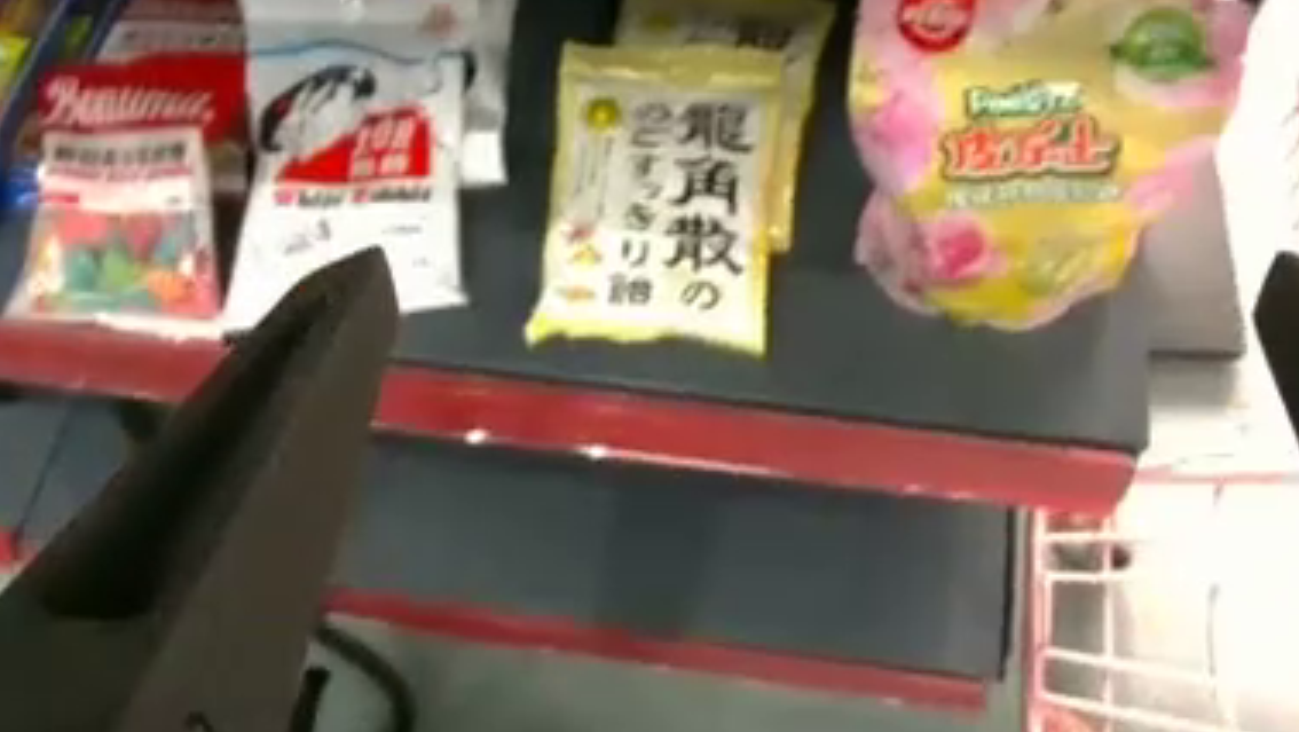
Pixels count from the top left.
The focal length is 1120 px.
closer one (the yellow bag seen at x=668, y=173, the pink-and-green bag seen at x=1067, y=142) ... The pink-and-green bag
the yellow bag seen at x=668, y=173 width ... 12.9 centimeters
